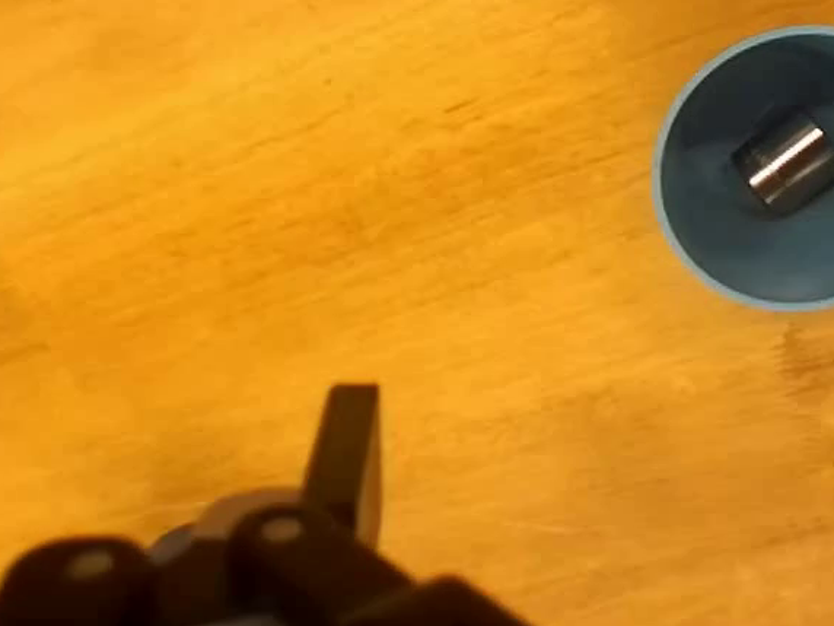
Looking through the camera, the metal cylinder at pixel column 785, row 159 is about 35.1 cm away.
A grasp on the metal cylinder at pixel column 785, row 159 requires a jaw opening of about 2.9 cm.
